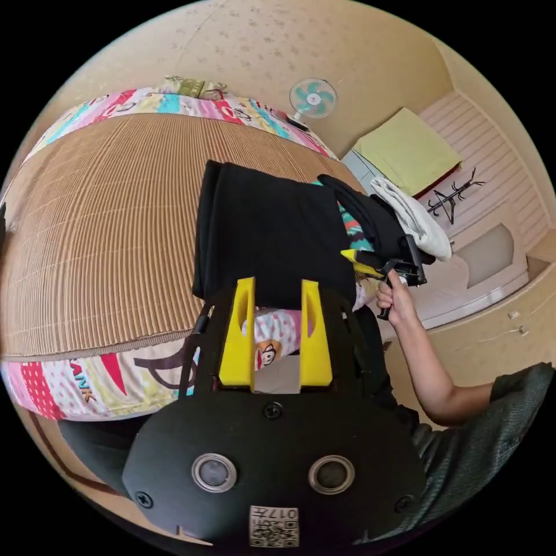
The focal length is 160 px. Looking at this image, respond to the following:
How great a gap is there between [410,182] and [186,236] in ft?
7.85

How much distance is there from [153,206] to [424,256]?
0.93 m

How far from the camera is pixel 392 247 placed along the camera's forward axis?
0.49 m

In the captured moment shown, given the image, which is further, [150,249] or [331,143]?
[331,143]

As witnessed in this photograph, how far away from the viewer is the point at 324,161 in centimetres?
87.9

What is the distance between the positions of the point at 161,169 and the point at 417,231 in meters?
0.88

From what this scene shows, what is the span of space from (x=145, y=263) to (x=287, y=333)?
304 mm

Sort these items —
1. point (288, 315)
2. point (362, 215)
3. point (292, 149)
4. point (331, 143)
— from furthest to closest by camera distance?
1. point (331, 143)
2. point (292, 149)
3. point (362, 215)
4. point (288, 315)

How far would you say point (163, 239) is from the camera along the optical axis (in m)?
0.25

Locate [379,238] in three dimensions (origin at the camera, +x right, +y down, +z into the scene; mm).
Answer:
(330, -154, 482)

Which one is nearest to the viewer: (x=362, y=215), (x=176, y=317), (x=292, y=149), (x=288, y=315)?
(x=176, y=317)

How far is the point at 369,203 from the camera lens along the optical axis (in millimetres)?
523

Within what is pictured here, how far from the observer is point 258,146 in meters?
0.56

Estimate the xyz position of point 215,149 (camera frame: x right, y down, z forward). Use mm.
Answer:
(-228, -464, 420)

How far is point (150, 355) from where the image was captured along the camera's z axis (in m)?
0.18

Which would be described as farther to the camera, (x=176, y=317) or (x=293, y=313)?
(x=293, y=313)

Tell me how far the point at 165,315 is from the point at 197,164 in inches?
16.76

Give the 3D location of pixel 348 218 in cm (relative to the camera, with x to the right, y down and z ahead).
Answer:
(23.3, -22.8, 51.6)

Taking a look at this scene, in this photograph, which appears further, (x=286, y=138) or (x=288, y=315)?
(x=286, y=138)

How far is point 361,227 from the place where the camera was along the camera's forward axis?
0.50 m

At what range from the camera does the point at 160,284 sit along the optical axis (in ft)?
0.74

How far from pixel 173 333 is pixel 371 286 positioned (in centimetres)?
59.8

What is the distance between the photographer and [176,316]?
0.23m
